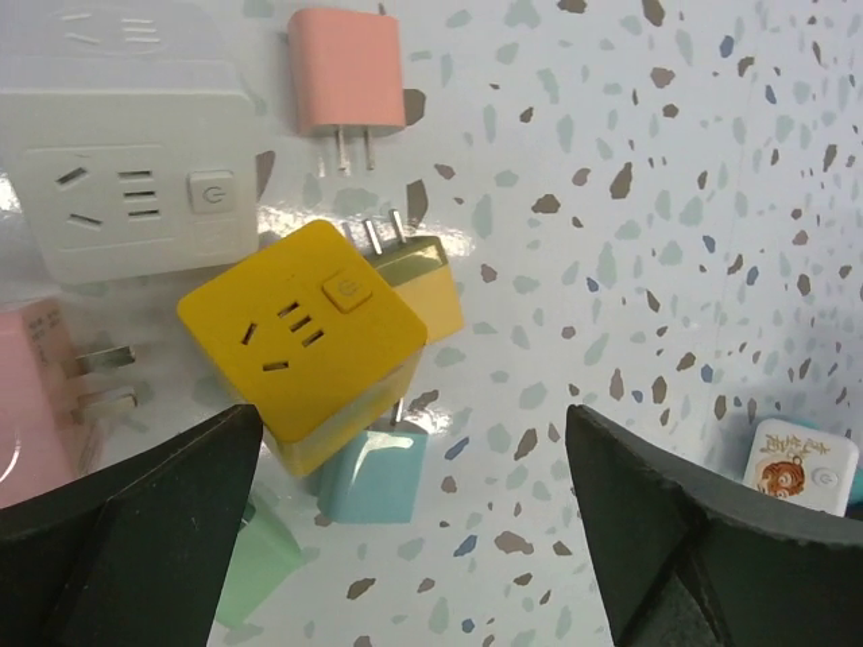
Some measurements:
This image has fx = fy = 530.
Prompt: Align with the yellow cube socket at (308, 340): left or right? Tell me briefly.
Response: left

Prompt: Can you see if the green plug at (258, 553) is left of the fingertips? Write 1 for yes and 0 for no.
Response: 1

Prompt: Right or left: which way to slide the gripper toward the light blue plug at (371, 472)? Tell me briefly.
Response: The light blue plug at (371, 472)? left.

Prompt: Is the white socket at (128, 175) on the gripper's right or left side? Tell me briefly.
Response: Looks like left.

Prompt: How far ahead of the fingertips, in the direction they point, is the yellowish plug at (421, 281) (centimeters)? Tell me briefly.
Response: Around 8.5 cm forward.

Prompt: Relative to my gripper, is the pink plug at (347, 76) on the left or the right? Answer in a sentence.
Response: I'm going with left.

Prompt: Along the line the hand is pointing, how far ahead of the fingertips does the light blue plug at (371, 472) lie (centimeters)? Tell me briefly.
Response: Approx. 2.5 cm.

